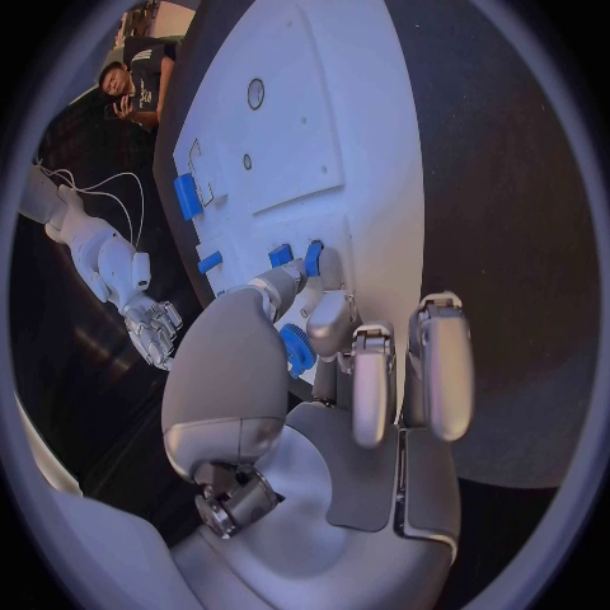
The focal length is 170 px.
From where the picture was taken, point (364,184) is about 10 centimetres away.
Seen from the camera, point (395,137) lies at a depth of 7 centimetres.
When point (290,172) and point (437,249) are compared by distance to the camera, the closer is point (437,249).
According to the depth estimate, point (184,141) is 19 centimetres from the camera.
